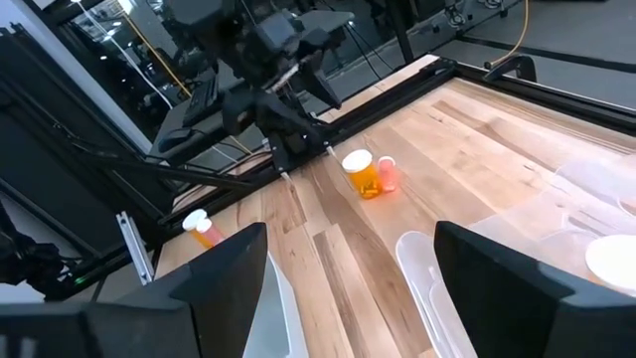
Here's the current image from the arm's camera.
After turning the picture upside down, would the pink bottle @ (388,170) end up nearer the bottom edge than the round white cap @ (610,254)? Yes.
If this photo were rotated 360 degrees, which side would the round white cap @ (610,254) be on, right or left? Right.
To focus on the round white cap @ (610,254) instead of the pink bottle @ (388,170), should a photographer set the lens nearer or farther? Nearer.
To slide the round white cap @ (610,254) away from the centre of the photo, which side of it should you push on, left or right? Left.
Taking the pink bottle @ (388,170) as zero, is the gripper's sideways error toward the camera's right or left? Left.
